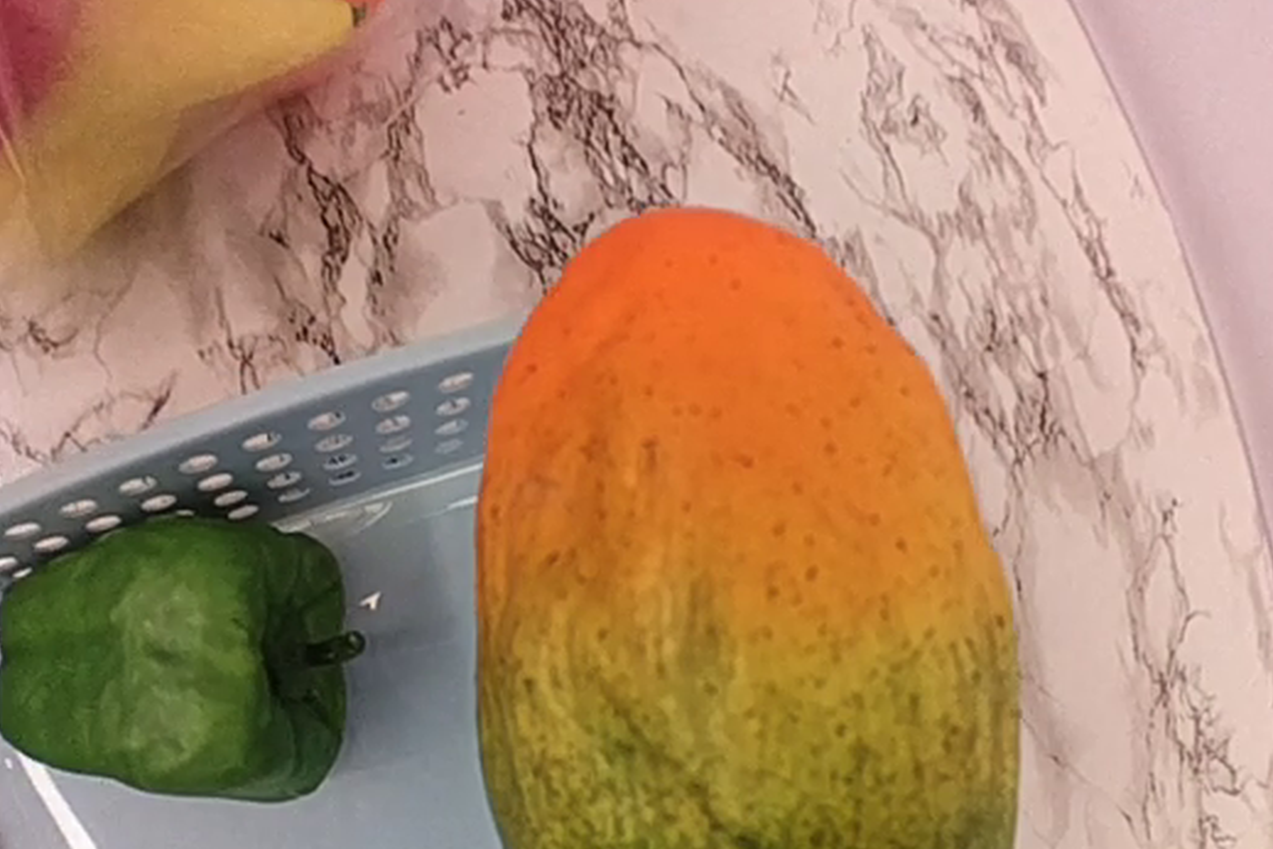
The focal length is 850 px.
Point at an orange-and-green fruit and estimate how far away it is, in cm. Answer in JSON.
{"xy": [749, 661], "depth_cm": 5.8}
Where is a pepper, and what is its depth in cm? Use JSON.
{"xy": [177, 651], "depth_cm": 14.7}
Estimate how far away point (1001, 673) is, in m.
0.07
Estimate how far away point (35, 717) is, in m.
0.14
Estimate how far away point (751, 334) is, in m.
0.07
